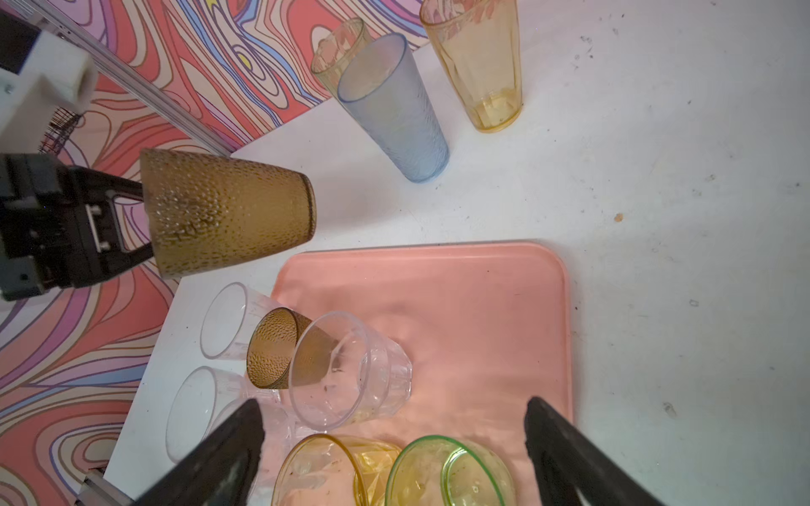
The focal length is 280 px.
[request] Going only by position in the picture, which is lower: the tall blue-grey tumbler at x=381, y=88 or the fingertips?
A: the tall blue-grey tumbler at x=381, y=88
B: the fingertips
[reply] B: the fingertips
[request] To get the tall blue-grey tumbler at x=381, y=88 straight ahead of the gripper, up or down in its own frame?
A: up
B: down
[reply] A: up
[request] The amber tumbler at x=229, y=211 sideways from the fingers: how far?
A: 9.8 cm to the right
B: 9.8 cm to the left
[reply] B: 9.8 cm to the left
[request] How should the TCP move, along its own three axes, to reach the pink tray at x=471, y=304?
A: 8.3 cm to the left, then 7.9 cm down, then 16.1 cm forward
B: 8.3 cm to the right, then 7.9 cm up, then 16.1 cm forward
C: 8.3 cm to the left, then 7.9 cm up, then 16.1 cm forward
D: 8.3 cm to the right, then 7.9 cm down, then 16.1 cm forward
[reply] D: 8.3 cm to the right, then 7.9 cm down, then 16.1 cm forward
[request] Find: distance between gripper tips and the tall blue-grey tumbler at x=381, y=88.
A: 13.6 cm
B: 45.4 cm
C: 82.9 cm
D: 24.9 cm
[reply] D: 24.9 cm
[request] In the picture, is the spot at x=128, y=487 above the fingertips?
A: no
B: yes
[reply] A: no
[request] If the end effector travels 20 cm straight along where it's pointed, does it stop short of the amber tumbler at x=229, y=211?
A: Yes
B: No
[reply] B: No
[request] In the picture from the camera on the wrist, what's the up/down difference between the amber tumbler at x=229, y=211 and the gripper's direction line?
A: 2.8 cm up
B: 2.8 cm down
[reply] A: 2.8 cm up
